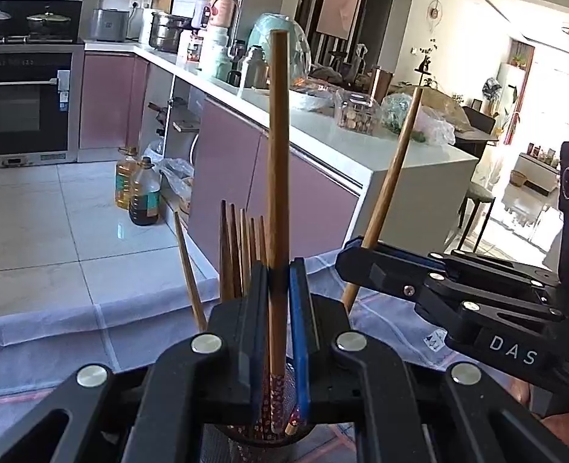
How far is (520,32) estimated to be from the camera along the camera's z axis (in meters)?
4.63

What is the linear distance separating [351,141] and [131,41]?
73.95 inches

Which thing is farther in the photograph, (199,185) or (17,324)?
(199,185)

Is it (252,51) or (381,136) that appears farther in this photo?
(252,51)

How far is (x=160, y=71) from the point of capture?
170.9cm

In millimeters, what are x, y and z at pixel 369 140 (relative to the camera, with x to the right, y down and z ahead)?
(233, -243, 973)

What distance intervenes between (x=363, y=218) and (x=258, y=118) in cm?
44.6

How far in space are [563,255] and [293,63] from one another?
161.9cm

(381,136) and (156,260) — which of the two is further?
(156,260)

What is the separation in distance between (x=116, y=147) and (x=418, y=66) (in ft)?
12.39

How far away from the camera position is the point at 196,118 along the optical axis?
1.56 m

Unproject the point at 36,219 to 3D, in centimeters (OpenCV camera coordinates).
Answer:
(-121.6, -1.4, 154.0)

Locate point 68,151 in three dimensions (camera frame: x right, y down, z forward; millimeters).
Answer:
(-1363, -462, 2020)

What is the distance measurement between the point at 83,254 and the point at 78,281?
0.18m

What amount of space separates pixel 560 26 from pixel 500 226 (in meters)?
3.20

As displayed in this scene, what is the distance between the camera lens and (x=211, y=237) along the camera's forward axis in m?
1.46

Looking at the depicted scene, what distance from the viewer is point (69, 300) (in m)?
1.23

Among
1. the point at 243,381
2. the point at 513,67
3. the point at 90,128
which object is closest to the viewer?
the point at 243,381

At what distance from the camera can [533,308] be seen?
0.13m

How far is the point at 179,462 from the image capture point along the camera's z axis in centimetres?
5.0

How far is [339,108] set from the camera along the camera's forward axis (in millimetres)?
1011

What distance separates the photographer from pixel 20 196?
1639mm

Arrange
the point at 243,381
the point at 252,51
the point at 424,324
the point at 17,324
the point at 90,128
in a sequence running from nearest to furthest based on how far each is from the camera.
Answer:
the point at 243,381, the point at 17,324, the point at 424,324, the point at 252,51, the point at 90,128
